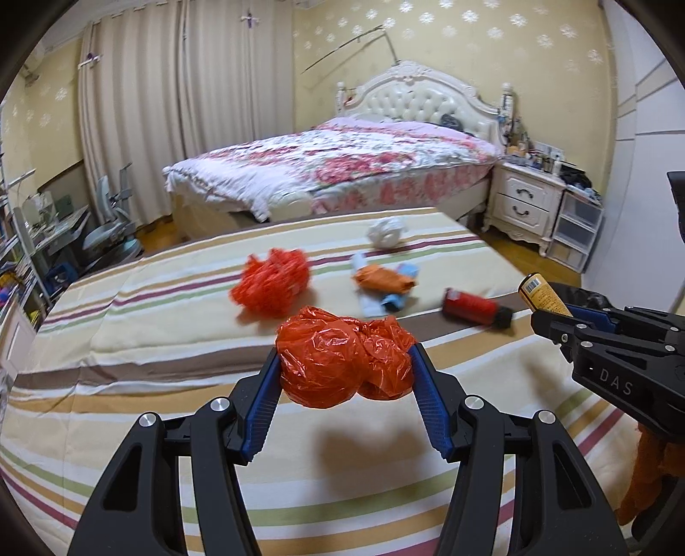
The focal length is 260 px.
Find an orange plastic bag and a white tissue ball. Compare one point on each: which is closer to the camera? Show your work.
Orange plastic bag: at (269, 286), depth ~ 21.9 cm
White tissue ball: at (384, 234), depth ~ 31.6 cm
Comparison: 21.9 < 31.6
Closer: orange plastic bag
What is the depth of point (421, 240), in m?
0.344
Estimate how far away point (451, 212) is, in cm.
123.7
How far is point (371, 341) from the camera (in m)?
0.109
